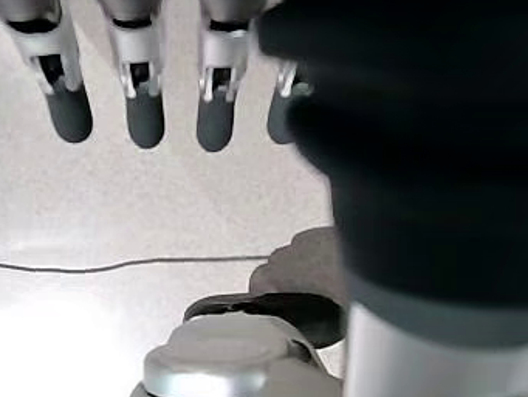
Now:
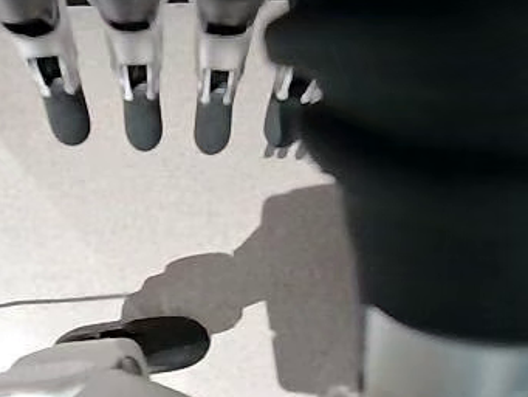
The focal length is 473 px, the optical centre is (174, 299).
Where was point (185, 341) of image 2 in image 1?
[322, 319]
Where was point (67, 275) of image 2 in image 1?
[199, 241]
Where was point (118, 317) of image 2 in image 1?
[247, 287]
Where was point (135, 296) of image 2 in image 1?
[264, 269]
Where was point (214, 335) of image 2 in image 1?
[349, 310]
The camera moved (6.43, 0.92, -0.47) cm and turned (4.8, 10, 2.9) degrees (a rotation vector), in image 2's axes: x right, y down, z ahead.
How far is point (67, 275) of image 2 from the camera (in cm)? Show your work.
Match in image 1: (199, 241)
Lens distortion: small
With the camera's turn undone = (199, 241) rotated by (-4.8, -10, -2.9) degrees = (114, 282)
Disparity in x = 114 - 67 = 47 px
Pixels from centre = 114 - 174 = -60 px
Depth = (focal length · move right - pixels from centre · move ahead) / disparity = (473 · 6.43 - (-60) · (-0.47)) / 47 = (3041.39 - 28.2) / 47 = 3013.19 / 47 = 64.1 cm
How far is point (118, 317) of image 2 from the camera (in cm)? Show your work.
Match in image 1: (247, 287)
Lens distortion: small
With the camera's turn undone = (247, 287) rotated by (-4.8, -10, -2.9) degrees = (164, 325)
Disparity in x = 164 - 118 = 46 px
Pixels from centre = 164 - 174 = -10 px
Depth = (focal length · move right - pixels from centre · move ahead) / disparity = (473 · 6.43 - (-10) · (-0.47)) / 46 = (3041.39 - 4.7) / 46 = 3036.69 / 46 = 66.0 cm
